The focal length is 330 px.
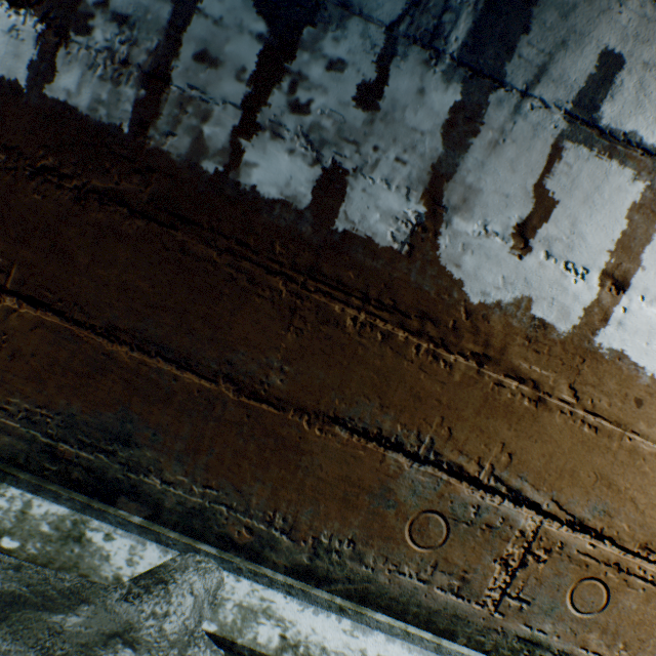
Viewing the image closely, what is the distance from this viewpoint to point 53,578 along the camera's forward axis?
81 centimetres

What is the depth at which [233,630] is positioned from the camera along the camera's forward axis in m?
0.85

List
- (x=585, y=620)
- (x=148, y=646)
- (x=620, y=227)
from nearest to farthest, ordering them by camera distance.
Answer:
(x=148, y=646)
(x=620, y=227)
(x=585, y=620)

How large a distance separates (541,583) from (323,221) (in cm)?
119

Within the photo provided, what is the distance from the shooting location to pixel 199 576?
866mm

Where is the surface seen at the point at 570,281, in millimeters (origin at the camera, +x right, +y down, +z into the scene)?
(639, -123, 864)

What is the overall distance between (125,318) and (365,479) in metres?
0.78

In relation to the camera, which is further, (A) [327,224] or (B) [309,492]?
(B) [309,492]

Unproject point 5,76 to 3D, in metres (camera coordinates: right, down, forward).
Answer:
(-0.79, -0.62, 0.81)

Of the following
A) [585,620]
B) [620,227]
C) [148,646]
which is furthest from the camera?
[585,620]

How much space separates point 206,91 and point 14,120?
1.58 ft

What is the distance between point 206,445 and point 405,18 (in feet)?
3.94

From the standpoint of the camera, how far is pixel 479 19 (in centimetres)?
81

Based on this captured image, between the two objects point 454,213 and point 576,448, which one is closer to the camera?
point 454,213

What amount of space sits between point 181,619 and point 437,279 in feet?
3.55

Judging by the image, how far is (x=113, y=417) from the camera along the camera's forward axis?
0.88 metres

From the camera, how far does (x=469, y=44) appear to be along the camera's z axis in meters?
0.81

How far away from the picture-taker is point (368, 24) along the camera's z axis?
0.81m

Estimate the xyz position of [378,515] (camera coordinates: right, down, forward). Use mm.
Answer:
(142, 522, 915)

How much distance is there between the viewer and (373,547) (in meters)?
0.92

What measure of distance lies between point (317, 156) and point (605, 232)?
0.77 m

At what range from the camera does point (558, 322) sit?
873 millimetres

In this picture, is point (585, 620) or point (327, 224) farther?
point (585, 620)
